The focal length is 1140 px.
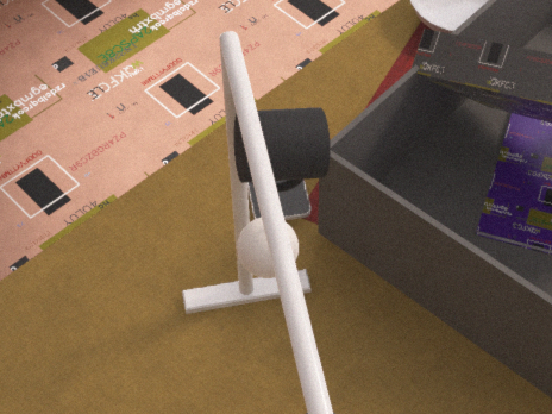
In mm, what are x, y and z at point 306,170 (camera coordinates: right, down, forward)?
(29, -35, 1089)

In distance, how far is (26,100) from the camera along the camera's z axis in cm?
249.5

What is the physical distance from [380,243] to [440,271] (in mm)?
93

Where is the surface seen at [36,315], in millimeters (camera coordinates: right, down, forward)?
(-302, 137, 1422)

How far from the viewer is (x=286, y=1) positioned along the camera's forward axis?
266.8 cm

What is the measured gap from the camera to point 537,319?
1259mm

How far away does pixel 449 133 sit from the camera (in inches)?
62.46

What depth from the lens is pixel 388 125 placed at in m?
1.456

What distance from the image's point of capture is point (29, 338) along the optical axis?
1.403m

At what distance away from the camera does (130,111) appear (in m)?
2.470

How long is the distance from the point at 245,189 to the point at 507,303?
1.053ft

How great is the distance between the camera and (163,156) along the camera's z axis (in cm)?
239.1

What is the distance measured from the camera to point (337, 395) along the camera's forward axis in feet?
4.426

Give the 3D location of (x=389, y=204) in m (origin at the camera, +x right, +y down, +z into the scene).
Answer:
(0.132, -0.003, 1.323)
